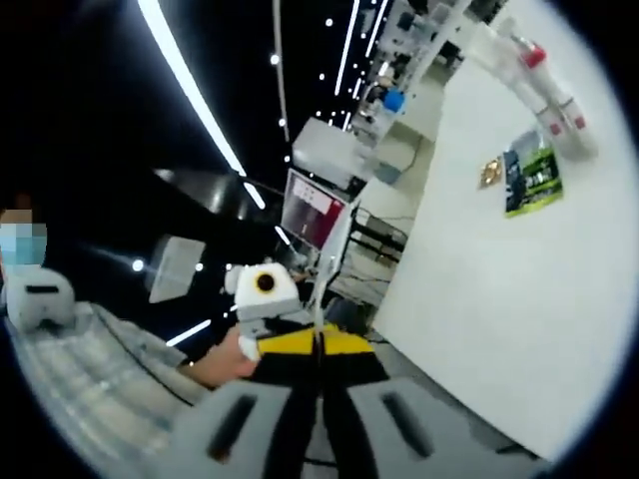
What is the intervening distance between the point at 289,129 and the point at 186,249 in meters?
3.495

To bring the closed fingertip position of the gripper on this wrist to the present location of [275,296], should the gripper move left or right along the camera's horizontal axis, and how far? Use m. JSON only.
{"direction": "left", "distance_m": 0.063}

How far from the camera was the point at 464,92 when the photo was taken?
47.1cm

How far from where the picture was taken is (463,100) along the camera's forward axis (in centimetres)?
47.4

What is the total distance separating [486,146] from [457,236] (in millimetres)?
219

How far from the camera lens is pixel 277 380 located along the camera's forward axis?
0.061 meters

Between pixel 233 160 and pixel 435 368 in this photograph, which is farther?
pixel 233 160

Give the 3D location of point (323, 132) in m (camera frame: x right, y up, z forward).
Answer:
(0.101, 2.545, 4.589)

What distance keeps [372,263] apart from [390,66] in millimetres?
4905

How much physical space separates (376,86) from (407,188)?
2896 mm

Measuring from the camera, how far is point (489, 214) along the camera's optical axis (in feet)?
0.862

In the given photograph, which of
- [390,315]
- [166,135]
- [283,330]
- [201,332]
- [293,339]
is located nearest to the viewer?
[293,339]

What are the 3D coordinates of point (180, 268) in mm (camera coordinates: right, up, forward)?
(-1984, -444, 2476)

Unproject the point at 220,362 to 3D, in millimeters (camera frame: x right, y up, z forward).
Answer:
(-157, -198, 260)

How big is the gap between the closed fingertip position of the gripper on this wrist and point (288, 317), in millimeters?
119

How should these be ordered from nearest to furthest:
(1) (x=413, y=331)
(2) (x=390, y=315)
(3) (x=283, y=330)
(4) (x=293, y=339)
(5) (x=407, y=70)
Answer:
(4) (x=293, y=339) < (3) (x=283, y=330) < (1) (x=413, y=331) < (2) (x=390, y=315) < (5) (x=407, y=70)

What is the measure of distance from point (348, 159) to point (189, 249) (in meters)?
3.712

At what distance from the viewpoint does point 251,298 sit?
220 mm

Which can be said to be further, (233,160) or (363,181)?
(363,181)

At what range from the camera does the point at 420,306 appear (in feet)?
1.179

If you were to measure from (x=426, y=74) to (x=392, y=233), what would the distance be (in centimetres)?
214.5

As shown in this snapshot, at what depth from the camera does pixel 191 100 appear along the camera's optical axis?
52.46 inches

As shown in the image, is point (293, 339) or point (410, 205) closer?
point (293, 339)

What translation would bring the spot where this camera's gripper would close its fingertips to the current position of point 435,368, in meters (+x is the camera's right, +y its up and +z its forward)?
(0.159, -0.138, 0.100)

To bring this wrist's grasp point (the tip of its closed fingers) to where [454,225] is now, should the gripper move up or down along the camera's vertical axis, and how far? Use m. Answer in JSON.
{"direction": "up", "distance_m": 0.082}

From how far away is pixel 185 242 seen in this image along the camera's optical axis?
2373mm

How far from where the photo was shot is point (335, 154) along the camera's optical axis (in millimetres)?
4507
